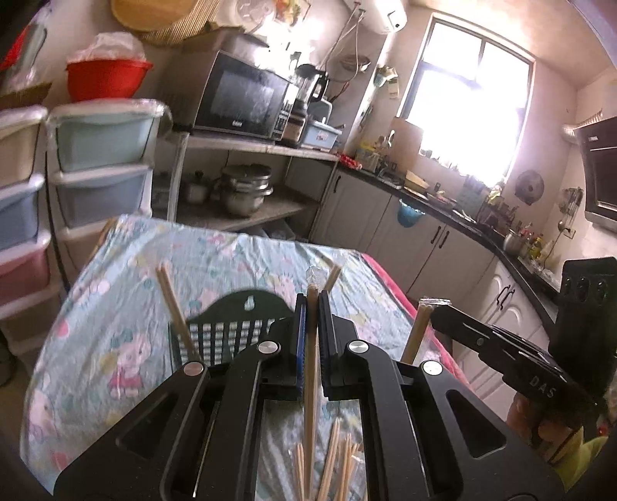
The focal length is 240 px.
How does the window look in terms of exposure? Overexposed and bright white
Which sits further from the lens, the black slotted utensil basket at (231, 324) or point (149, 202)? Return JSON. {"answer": "point (149, 202)"}
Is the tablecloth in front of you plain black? No, it is light blue with a cartoon pattern.
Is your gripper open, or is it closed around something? Closed around a wooden stick
